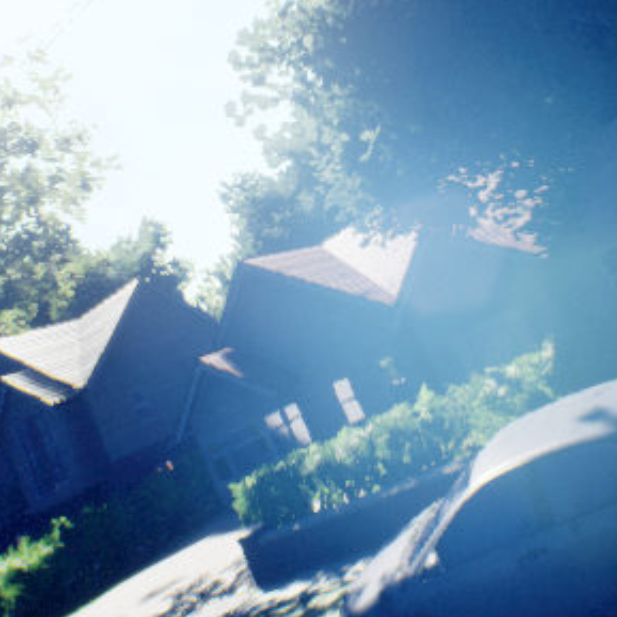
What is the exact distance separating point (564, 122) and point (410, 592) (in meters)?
7.21

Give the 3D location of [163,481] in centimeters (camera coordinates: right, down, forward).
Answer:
(-558, 632, 2861)

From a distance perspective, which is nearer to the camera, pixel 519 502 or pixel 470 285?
pixel 519 502

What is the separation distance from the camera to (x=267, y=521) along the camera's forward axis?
14048mm

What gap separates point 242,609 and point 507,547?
7.67 metres

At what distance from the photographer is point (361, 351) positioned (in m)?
23.6

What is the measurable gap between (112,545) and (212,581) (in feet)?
35.7

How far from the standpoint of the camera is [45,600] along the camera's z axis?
2374 centimetres

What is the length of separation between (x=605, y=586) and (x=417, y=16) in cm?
601

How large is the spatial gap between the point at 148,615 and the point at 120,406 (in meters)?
16.9

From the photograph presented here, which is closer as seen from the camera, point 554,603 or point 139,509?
point 554,603

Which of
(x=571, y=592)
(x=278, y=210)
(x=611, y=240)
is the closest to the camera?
(x=571, y=592)

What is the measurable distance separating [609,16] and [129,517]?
24491mm

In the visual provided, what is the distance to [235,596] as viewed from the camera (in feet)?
46.8

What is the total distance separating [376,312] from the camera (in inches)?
906

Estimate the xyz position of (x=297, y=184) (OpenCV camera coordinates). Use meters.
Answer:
(-1.06, -13.36, 70.44)

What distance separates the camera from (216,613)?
44.7 ft

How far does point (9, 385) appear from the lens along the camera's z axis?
3173 cm

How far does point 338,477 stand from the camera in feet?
43.3

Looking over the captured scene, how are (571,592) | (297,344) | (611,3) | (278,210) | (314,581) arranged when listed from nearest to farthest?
(571,592) → (611,3) → (314,581) → (297,344) → (278,210)

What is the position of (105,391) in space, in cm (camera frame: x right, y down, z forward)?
(-906, 336, 3237)

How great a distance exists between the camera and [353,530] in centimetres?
1257
